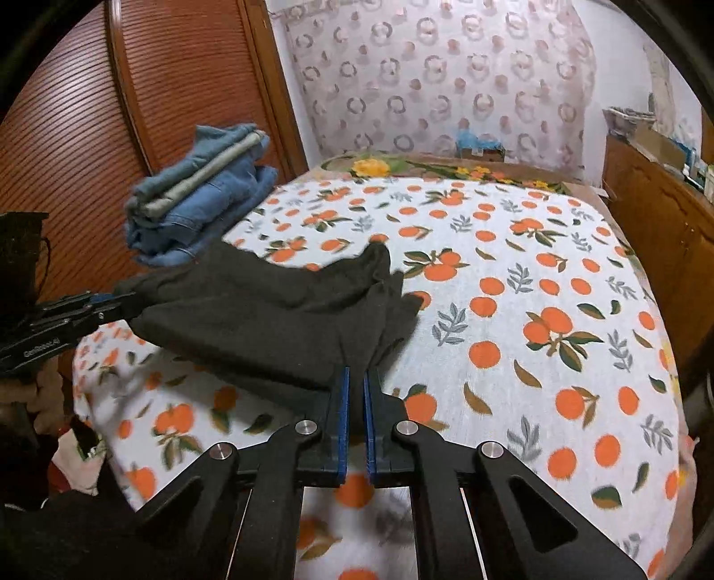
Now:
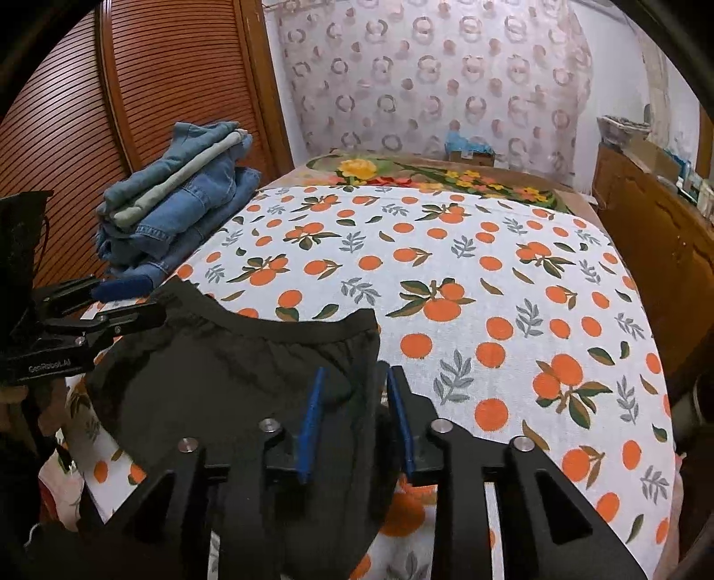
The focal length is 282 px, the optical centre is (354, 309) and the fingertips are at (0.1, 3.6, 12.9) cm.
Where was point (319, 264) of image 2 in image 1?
[333, 242]
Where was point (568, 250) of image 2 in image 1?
[560, 225]
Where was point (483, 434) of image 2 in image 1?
[477, 371]
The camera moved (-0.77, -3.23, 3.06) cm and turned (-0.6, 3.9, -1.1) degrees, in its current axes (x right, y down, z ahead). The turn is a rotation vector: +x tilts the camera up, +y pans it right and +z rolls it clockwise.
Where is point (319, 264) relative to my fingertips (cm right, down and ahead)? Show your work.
Match in image 1: (333, 242)
Lens distortion: small
With the camera's turn undone = (333, 242) rotated by (0.6, -3.9, 1.1) degrees = (315, 238)
Parallax in y = 238 - 264 = -26 px
Pixels from centre = 238 - 309 = -71 px
Depth = (focal length · move down - pixels from centre · move ahead) / parallax = (282 · (-3.23) - (-71) · 3.06) / (-26) = (-910.86 - (-217.26)) / (-26) = -693.6 / (-26) = 26.7 cm
Right of the camera = (x - centre x) · depth / focal length = (319 - 354) · 26.7 / 282 = -3.3 cm
Down from the camera = (y - centre y) · depth / focal length = (264 - 309) · 26.7 / 282 = -4.3 cm
Offset = (right, down, depth) - fingertips = (-3.3, -4.3, 26.7) - (0.1, 3.6, 12.9) = (-3.4, -7.9, 13.8) cm
Would the fingertips close on that exact spot? no
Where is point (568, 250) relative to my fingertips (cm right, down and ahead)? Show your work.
Match in image 1: (560, 225)
Lens distortion: large, but it mostly cancels out here
With the camera's turn undone = (560, 225) rotated by (0.6, -3.9, 1.1) degrees = (534, 229)
Parallax in x = 534 - 568 = -34 px
Pixels from centre = 534 - 354 = 180 px
Depth = (focal length · move right - pixels from centre · move ahead) / parallax = (282 · (-0.77) - 180 · 3.06) / (-34) = (-217.14 - 550.8) / (-34) = -767.94 / (-34) = 22.6 cm
Right of the camera ≈ 22.3 cm
Down from the camera ≈ -6.1 cm
Offset = (right, down, depth) - fingertips = (22.3, -6.1, 22.6) - (0.1, 3.6, 12.9) = (22.2, -9.7, 9.7) cm
Would the fingertips close on that exact spot? no
